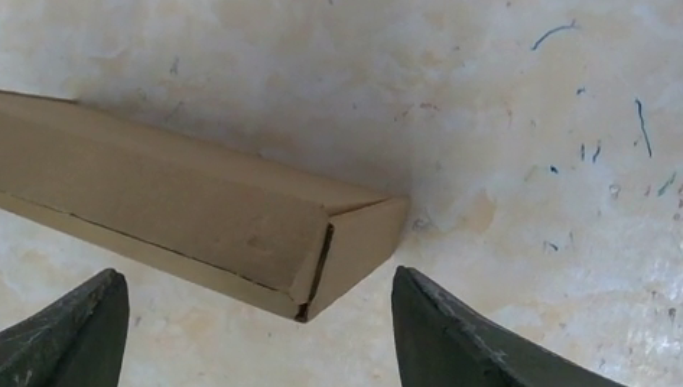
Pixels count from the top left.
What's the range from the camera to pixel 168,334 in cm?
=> 34.2cm
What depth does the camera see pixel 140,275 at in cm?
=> 34.6cm
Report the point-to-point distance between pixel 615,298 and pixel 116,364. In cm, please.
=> 22.7cm
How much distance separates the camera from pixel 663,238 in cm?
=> 27.7cm
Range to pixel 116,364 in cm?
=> 12.9cm
